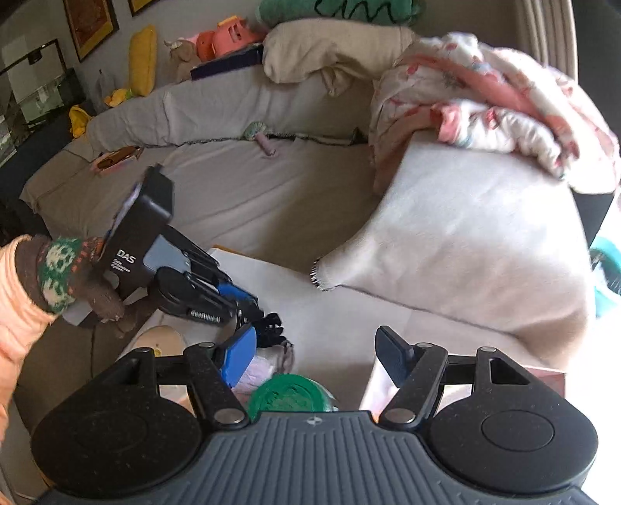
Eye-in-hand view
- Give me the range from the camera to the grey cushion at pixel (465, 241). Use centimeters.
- 23.6 cm.
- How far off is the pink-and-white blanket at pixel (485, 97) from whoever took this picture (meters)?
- 0.302 m.
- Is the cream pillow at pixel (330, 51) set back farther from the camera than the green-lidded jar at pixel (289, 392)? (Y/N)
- Y.
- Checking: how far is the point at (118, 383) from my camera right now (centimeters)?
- 6.4 cm.
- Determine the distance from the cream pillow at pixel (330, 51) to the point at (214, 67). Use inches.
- 19.6 in.
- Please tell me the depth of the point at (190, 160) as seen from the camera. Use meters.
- 0.933 m.
